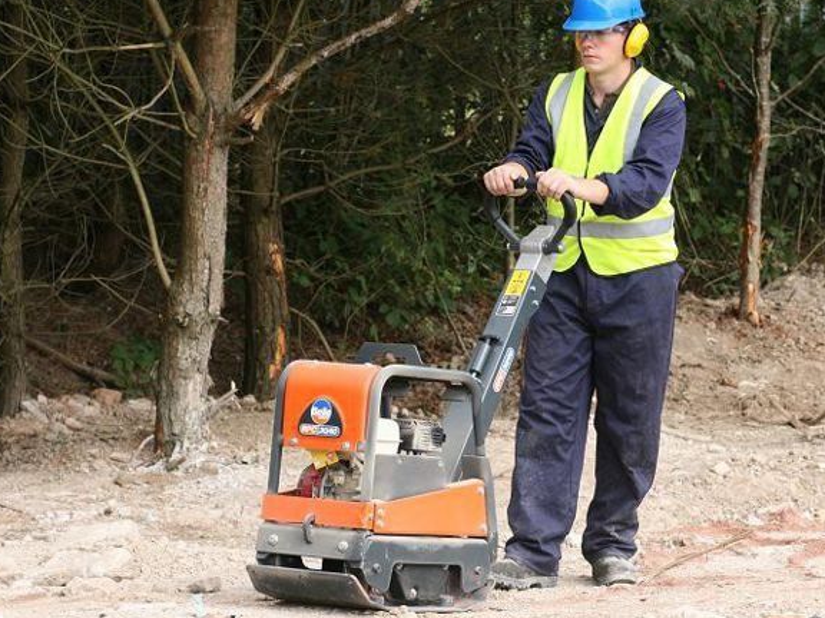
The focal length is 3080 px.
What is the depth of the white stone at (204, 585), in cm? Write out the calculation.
Endpoints: (186, 587), (222, 584)
True span ≈ 11.2 cm
Apparent span = √((222 - 186)² + (587 - 584)²) = 36 px
Distance = focal length · true span / apparent span = 3080 · 11.2 / 36 = 958.2 cm
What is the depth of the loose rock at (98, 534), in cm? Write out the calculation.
Endpoints: (57, 539), (140, 532)
True span ≈ 30.6 cm
Apparent span = √((140 - 57)² + (539 - 532)²) = 83 px
Distance = focal length · true span / apparent span = 3080 · 30.6 / 83 = 1135.5 cm
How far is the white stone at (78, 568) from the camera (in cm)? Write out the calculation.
Endpoints: (35, 574), (135, 562)
True span ≈ 33.7 cm
Apparent span = √((135 - 35)² + (574 - 562)²) = 101 px
Distance = focal length · true span / apparent span = 3080 · 33.7 / 101 = 1027.7 cm
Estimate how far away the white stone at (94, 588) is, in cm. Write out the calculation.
Endpoints: (64, 588), (118, 586)
True span ≈ 16.9 cm
Apparent span = √((118 - 64)² + (588 - 586)²) = 54 px
Distance = focal length · true span / apparent span = 3080 · 16.9 / 54 = 963.9 cm
